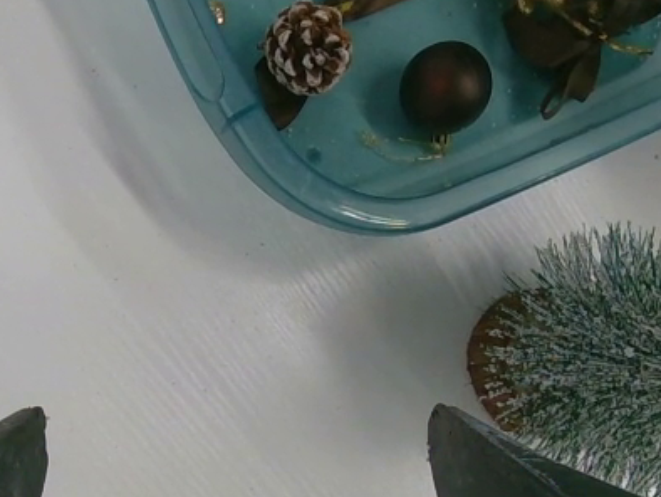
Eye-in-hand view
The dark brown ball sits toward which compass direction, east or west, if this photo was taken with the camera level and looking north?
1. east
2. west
1
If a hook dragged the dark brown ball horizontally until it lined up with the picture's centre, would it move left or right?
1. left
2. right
1
